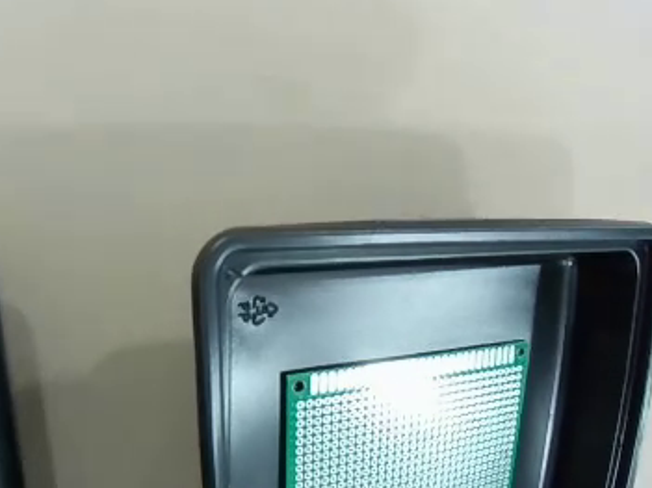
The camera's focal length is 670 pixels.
Along the camera's viewing axis, the point at 101,93 is 16.3 cm out.
By my estimate, the point at 73,299 is 16.3 cm from the camera.
In the real scene, the point at 73,299 and the point at 435,420 are separated by 10.3 cm, point to point.
From the lens, the point at 443,429 is about 18.1 cm away.
